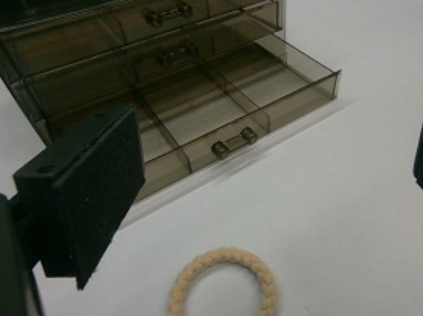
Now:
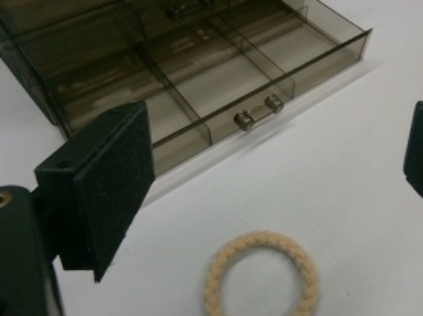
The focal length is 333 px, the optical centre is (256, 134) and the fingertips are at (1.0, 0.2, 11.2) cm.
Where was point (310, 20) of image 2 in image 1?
[289, 64]
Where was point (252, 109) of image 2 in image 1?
[228, 139]
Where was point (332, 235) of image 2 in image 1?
[295, 253]
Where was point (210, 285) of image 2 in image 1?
[175, 296]
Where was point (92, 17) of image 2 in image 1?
[92, 62]
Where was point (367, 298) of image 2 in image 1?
[324, 311]
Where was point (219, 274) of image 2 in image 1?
[184, 285]
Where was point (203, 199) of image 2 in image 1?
[179, 220]
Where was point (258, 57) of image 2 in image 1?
[239, 96]
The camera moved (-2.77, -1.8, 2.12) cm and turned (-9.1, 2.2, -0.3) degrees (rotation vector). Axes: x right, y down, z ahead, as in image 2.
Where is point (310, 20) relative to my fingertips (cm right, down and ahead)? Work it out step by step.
Match in image 1: (289, 64)
Lens distortion: small
With the camera's turn undone = (289, 64) rotated by (9.1, -2.2, 0.3) degrees = (278, 7)
Disparity in x = 278 - 310 = -32 px
Pixels from centre = 278 - 256 = 22 px
Depth = (focal length * move right - pixels from centre * move ahead) / disparity = (333 * (-2.77) - 22 * 2.12) / (-32) = (-922.41 - 46.64) / (-32) = -969.05 / (-32) = 30.3 cm
Right of the camera = (x - centre x) * depth / focal length = (310 - 256) * 30.3 / 333 = 4.9 cm
Down from the camera = (y - centre y) * depth / focal length = (20 - 134) * 30.3 / 333 = -10.4 cm
Offset = (right, down, depth) - fingertips = (4.9, -10.4, 30.3) - (1.0, 0.2, 11.2) = (3.9, -10.6, 19.1) cm
Between the fingers? no
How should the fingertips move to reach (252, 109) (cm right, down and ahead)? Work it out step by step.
Match in image 1: (228, 139)
Lens distortion: small
With the camera's turn undone = (228, 139) rotated by (9.1, -2.2, 0.3) degrees = (215, 86)
Disparity in x = 215 - 252 = -37 px
Pixels from centre = 215 - 256 = -41 px
Depth = (focal length * move right - pixels from centre * move ahead) / disparity = (333 * (-2.77) - (-41) * 2.12) / (-37) = (-922.41 - (-86.92)) / (-37) = -835.49 / (-37) = 22.6 cm
Right of the camera = (x - centre x) * depth / focal length = (252 - 256) * 22.6 / 333 = -0.3 cm
Down from the camera = (y - centre y) * depth / focal length = (109 - 134) * 22.6 / 333 = -1.7 cm
Offset = (right, down, depth) - fingertips = (-0.3, -1.7, 22.6) - (1.0, 0.2, 11.2) = (-1.3, -1.9, 11.4) cm
Between the fingers? no
